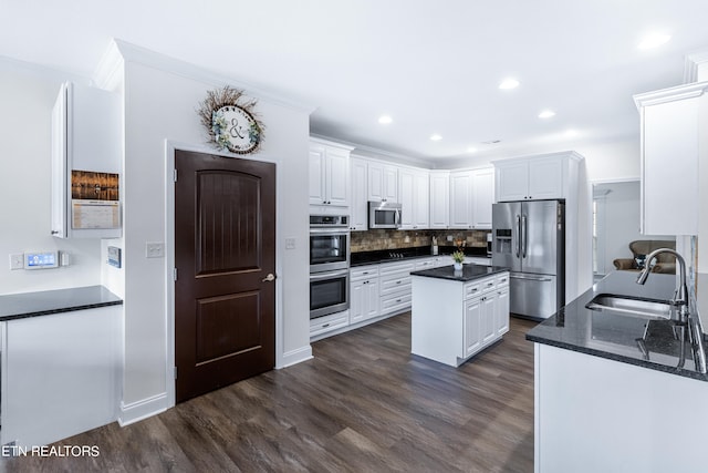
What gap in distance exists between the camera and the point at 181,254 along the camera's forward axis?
280cm

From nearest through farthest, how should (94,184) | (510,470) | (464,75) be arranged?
(510,470) < (94,184) < (464,75)

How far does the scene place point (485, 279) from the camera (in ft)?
12.2

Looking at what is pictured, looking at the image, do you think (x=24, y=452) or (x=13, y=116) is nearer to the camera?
(x=24, y=452)

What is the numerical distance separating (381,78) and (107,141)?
7.29 ft

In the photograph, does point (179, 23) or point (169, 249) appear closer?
point (179, 23)

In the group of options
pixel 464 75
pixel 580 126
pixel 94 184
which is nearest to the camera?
pixel 94 184

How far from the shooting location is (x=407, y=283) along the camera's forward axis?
5.55m

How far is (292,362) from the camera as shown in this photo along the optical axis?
3559 millimetres

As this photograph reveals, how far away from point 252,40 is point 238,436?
8.98 ft

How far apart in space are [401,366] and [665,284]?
2407 millimetres

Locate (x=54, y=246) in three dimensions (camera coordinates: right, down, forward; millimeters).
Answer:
(-2488, 83, 2877)

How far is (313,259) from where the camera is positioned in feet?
13.6

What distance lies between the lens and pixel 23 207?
2756 mm

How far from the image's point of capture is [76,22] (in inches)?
86.6

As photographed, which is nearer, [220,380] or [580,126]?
[220,380]

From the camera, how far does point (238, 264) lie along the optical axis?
3.14 meters

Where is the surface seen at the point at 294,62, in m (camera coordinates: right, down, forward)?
(-0.47, -1.38, 2.75)

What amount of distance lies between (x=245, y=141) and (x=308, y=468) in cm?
257

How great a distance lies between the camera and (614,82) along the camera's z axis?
312 centimetres

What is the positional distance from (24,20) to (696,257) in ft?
15.7

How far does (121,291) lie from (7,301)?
29.1 inches

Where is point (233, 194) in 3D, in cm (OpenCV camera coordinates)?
(-107, -38, 309)
